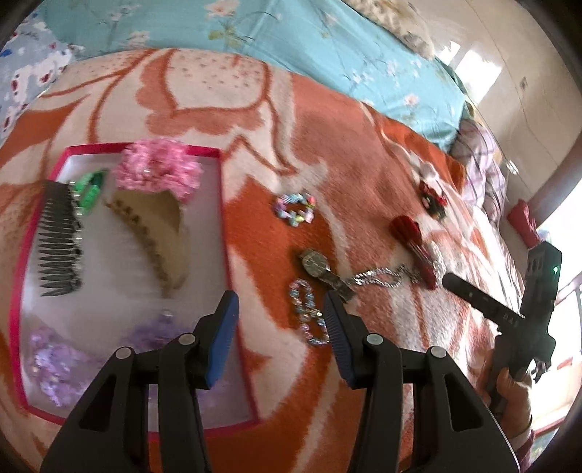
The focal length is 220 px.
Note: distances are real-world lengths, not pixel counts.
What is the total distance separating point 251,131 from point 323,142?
0.139 m

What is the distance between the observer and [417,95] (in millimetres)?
496

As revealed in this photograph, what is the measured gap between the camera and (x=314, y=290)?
0.812ft

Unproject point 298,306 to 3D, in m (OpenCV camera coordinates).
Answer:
(0.020, 0.072, 0.228)

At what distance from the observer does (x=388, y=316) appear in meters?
0.235

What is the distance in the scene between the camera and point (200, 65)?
0.309m

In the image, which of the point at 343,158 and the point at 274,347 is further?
the point at 343,158

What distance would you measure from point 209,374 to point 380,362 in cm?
5.9

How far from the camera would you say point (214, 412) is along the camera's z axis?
12.5 centimetres

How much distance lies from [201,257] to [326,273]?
0.468 feet

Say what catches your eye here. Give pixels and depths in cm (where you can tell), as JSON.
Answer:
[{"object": "orange-and-cream blanket", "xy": [327, 120], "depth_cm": 42.1}, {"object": "watch", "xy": [316, 263], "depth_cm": 26.2}, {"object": "pink scrunchie", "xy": [156, 173], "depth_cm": 19.7}, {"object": "purple scrunchie", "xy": [54, 360]}, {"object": "pastel bead bracelet", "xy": [294, 209]}, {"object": "green clip", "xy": [89, 187]}]

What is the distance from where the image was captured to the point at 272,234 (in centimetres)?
26.1

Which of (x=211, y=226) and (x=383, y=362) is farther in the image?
(x=211, y=226)

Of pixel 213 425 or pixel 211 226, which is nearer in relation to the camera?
pixel 213 425

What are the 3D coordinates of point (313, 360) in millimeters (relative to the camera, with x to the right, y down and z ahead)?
(34, 122, 197)

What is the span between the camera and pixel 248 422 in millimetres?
123

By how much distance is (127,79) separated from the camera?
254 millimetres
